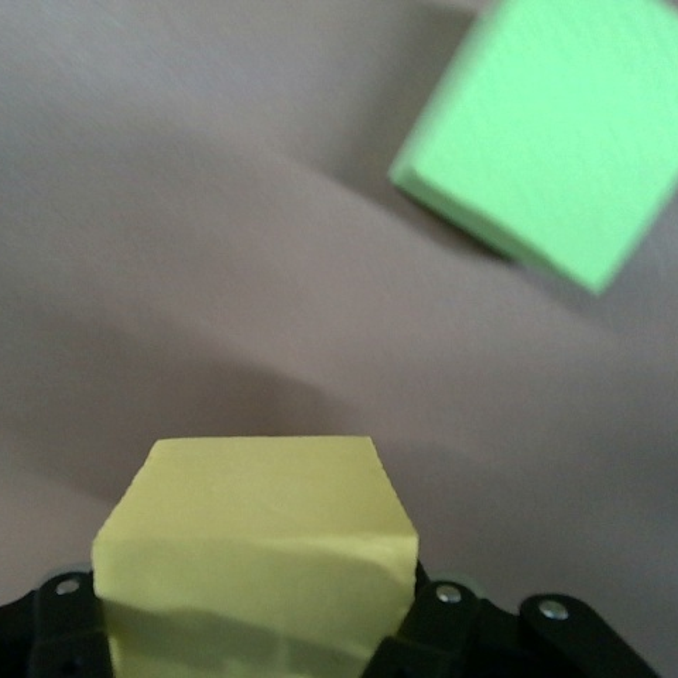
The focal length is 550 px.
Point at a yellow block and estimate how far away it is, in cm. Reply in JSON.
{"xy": [254, 557], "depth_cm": 10.2}
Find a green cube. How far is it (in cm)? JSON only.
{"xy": [574, 112], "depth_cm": 12.7}
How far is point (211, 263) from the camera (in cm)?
19.8
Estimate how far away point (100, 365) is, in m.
0.210
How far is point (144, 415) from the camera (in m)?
0.215
